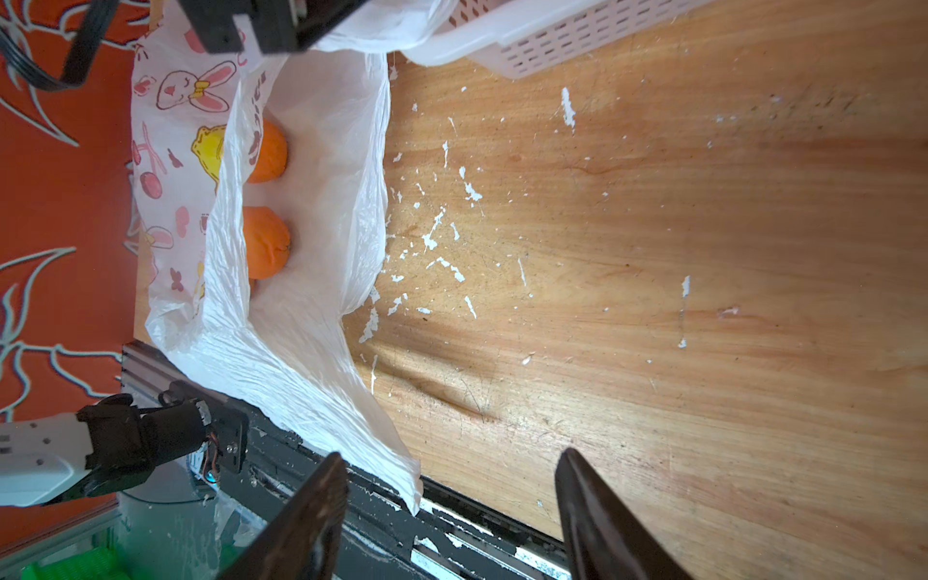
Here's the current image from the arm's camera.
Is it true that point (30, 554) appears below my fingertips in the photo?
yes
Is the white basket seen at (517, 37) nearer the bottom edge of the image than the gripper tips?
no
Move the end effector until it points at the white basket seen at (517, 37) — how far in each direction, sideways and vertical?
right by 1.1 in, up by 4.5 in
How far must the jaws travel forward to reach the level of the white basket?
about 4.6 in
